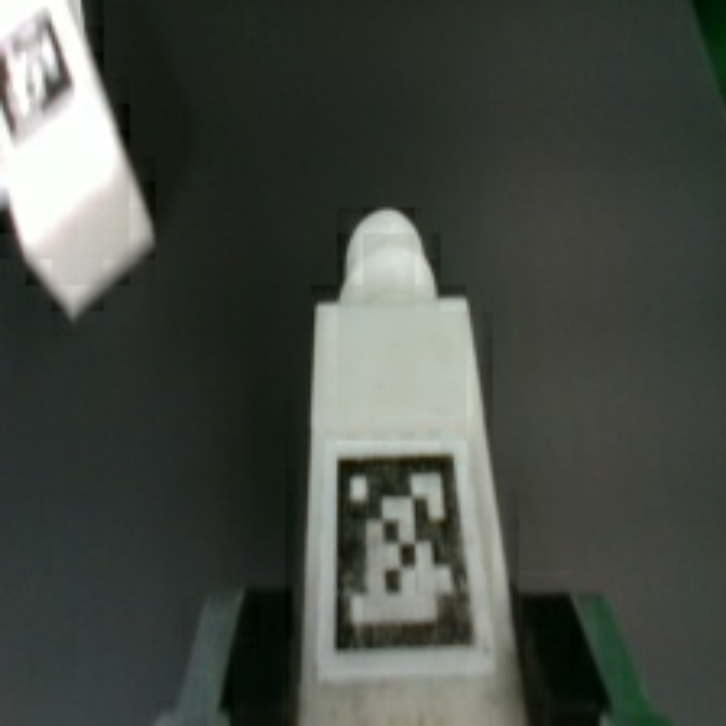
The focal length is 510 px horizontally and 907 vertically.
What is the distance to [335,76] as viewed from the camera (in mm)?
194

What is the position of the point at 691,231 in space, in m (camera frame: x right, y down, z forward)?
(0.129, -0.028, 0.204)

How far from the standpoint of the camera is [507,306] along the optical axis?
0.19 metres

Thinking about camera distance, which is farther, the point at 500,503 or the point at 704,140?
the point at 704,140

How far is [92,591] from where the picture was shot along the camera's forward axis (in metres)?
0.16

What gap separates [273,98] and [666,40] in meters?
0.17

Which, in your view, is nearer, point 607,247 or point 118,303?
point 118,303

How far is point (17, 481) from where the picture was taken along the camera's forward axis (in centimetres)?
16.1

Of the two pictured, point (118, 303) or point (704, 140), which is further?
point (704, 140)

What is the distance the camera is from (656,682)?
0.581 ft

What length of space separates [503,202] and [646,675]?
0.11 m

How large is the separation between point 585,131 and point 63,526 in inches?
8.01

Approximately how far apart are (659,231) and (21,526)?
234mm

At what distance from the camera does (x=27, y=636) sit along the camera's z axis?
6.12 inches

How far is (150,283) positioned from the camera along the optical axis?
0.572ft

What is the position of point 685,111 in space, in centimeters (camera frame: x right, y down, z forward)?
(13.2, -5.7, 21.3)

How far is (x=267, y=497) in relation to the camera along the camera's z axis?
0.17 metres

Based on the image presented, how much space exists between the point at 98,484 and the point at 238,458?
1.71 inches

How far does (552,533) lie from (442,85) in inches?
4.02

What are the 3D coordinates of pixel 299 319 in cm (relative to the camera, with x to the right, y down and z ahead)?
(-2.4, -0.7, 17.9)

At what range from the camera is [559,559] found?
0.18 meters
